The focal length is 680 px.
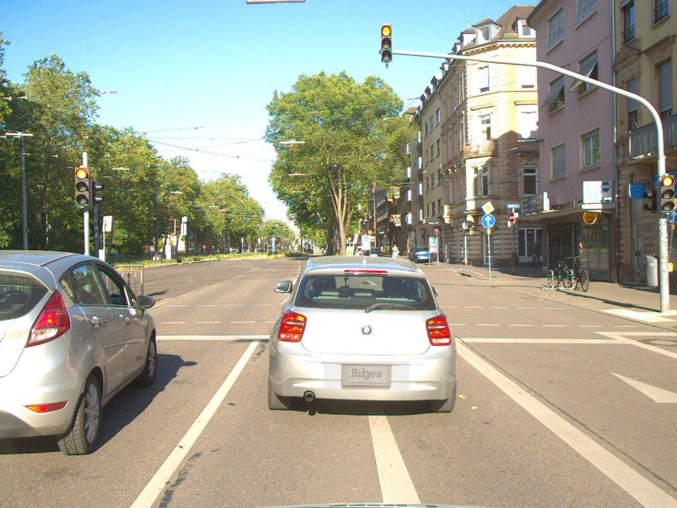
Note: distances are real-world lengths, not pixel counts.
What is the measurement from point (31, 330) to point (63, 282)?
16.4 inches

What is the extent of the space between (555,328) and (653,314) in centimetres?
383

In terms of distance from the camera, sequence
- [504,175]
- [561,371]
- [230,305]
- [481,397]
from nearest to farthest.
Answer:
1. [481,397]
2. [561,371]
3. [230,305]
4. [504,175]

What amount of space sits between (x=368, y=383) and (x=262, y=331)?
603 centimetres

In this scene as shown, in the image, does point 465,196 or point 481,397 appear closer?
point 481,397

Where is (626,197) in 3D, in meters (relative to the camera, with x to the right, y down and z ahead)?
(11.00, -2.07, 25.95)

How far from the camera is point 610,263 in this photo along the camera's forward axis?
89.1 feet

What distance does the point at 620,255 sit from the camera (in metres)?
26.4

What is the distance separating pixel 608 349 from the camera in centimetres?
1064

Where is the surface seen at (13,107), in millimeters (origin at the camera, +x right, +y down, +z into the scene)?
(-23723, -10160, 50095)

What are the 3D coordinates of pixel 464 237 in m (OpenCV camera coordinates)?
(10.14, -1.28, 54.89)

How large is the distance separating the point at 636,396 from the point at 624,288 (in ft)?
55.4

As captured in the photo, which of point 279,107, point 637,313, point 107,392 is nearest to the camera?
point 107,392

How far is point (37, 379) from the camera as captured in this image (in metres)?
4.52

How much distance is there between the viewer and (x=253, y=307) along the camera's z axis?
1696cm

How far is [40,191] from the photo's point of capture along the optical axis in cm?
5571

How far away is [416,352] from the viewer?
5848mm

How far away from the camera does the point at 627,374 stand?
339 inches

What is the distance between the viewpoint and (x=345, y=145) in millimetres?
62848

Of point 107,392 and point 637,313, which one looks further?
point 637,313

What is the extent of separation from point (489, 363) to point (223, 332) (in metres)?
5.03

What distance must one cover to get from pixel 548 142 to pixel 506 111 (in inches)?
632

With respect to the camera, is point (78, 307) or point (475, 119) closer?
point (78, 307)
